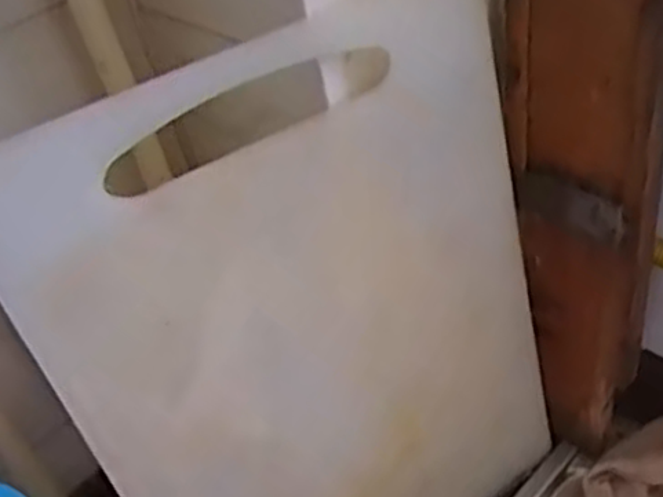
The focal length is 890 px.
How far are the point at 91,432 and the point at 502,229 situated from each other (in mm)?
292

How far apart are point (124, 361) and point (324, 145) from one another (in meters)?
0.17

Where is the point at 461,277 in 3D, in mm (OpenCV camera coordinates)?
(91, 20, 613)

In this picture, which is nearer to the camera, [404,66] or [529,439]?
[404,66]

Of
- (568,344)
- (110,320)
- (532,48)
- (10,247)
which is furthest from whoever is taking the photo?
(568,344)

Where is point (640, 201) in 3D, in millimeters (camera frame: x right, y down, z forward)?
(214, -32, 595)

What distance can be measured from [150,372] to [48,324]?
66 mm

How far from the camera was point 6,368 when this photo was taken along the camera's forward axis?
2.258 feet

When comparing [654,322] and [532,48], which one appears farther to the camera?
[654,322]

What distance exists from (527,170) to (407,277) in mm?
151

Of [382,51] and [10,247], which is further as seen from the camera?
[382,51]

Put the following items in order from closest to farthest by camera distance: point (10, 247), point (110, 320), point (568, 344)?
1. point (10, 247)
2. point (110, 320)
3. point (568, 344)

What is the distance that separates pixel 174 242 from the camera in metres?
0.52

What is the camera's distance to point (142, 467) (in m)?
0.55

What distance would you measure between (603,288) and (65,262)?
1.253 feet

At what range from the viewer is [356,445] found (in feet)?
2.11

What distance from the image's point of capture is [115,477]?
0.55 metres

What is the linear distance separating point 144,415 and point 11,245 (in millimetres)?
134

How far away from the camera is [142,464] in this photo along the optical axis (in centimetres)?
55.1

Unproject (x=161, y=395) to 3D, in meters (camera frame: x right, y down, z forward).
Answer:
(-0.097, 0.087, 0.545)

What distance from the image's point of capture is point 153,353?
53.7cm

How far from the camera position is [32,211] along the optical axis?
0.46m

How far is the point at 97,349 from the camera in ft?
1.71
